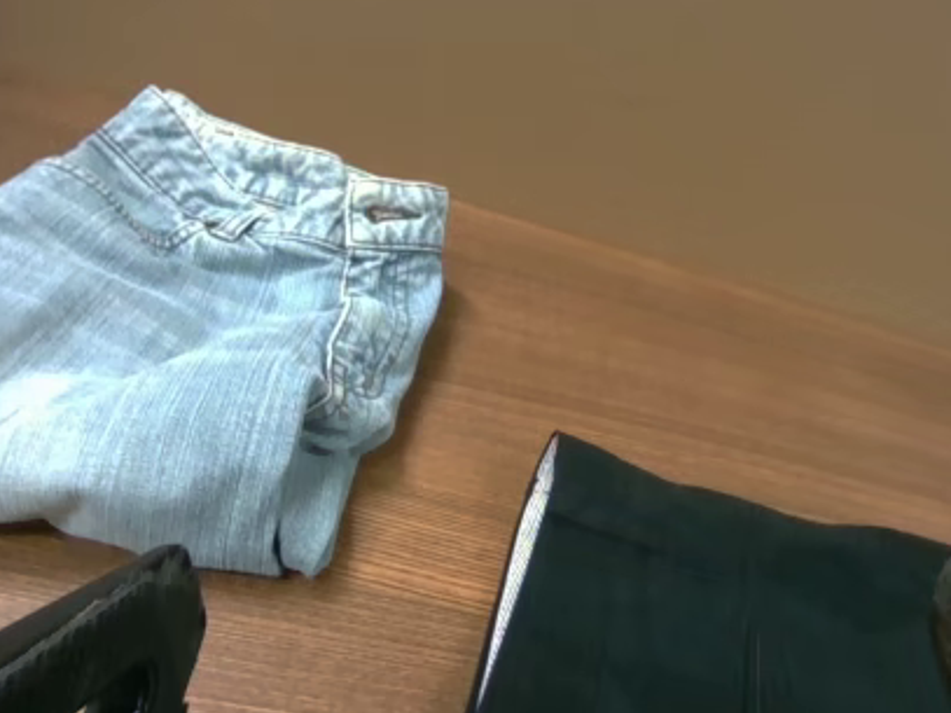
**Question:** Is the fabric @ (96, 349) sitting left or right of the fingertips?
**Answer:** left

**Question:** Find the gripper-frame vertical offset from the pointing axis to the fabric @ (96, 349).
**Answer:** down by 8.1 centimeters

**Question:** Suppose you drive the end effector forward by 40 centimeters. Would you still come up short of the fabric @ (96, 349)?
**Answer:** no

